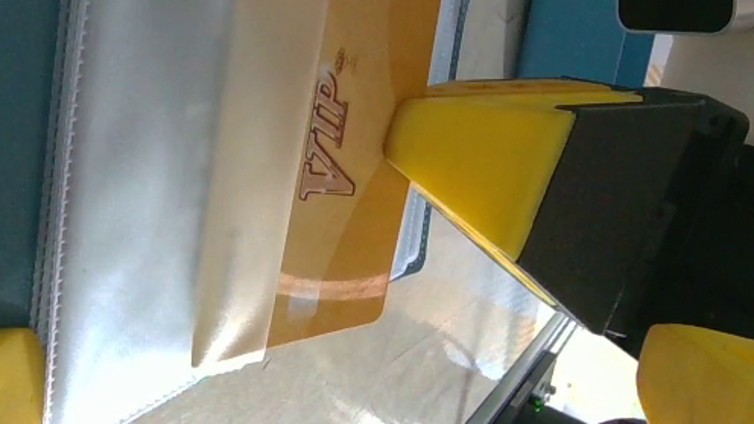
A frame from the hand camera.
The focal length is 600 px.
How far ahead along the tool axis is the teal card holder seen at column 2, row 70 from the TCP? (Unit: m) 0.006m
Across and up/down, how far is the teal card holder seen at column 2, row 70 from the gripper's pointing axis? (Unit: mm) 45mm to the left, 46mm up
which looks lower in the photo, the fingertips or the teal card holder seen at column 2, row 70 the fingertips
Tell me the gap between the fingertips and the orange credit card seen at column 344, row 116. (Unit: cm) 5.4cm
